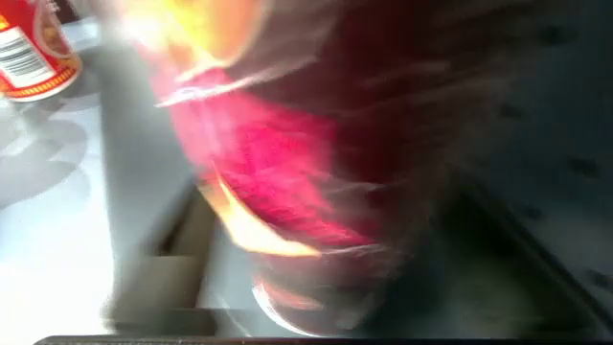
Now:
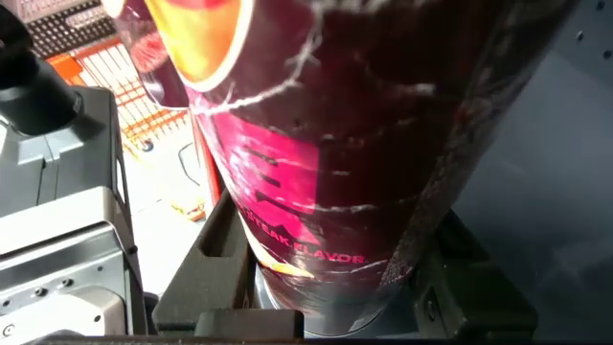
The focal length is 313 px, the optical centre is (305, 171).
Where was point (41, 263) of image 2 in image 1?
out of view
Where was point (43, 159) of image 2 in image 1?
out of view
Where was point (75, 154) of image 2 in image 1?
out of view
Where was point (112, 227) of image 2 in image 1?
out of view
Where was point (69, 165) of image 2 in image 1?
out of view
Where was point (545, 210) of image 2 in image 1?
out of view
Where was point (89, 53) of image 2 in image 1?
out of view
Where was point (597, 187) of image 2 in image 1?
out of view
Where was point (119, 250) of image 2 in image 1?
out of view
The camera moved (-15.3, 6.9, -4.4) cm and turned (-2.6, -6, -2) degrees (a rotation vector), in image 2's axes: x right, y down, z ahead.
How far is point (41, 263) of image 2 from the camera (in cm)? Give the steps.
In image 1: out of view, so can't triangulate
Depth ~ 32.4 cm
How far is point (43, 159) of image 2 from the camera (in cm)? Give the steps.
In image 1: out of view, so can't triangulate
Depth ~ 39.0 cm
